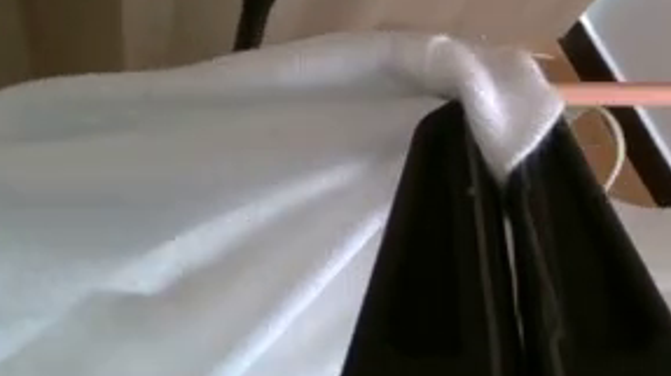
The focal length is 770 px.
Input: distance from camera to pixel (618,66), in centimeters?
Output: ~155.0 cm
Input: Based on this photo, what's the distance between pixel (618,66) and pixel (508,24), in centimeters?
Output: ~26.5 cm
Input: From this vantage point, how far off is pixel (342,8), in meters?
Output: ~1.199 m
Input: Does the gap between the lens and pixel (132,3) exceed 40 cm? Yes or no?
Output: yes
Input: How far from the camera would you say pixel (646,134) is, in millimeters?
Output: ~1524 mm
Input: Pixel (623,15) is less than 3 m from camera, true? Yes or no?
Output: yes
